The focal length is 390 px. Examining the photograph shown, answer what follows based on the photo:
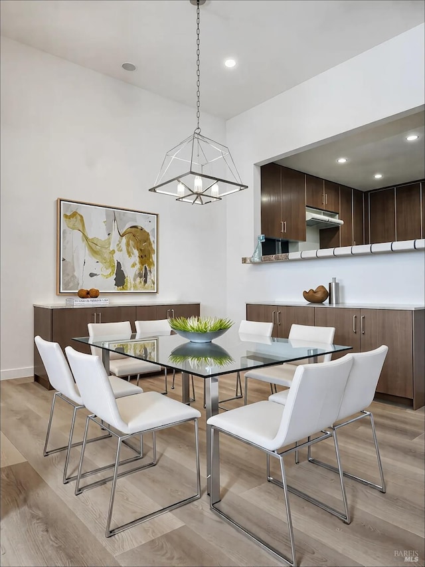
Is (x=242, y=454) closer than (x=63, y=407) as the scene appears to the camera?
Yes

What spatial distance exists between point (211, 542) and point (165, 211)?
4.25 m

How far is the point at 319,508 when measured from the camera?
1.79m

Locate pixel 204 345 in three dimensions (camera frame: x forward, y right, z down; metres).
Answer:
(2.44, -0.05, 0.38)

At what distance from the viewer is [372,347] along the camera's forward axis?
11.5 feet

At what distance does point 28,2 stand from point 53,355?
3291 mm

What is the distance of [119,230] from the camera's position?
4.77 meters

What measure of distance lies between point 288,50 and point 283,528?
4311 millimetres

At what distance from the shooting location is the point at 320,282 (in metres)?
4.62

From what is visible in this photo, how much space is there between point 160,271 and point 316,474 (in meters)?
3.49

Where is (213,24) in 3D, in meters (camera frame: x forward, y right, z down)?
(3.76, 0.01, -2.47)

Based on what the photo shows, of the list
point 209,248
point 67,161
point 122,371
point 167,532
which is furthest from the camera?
point 209,248

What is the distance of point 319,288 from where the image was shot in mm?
4254

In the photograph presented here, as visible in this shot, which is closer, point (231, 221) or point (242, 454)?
point (242, 454)

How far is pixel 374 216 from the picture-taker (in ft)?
24.4

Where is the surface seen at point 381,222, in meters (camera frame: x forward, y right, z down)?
(7.27, 3.11, -1.13)

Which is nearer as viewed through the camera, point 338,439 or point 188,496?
point 188,496

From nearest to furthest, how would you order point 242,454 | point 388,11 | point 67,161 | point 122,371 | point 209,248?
point 242,454
point 122,371
point 388,11
point 67,161
point 209,248

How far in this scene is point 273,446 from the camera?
1.54 m

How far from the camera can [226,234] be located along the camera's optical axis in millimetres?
5918

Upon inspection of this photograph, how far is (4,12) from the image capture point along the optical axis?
11.9ft

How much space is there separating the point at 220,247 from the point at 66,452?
393 centimetres

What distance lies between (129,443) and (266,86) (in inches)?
171
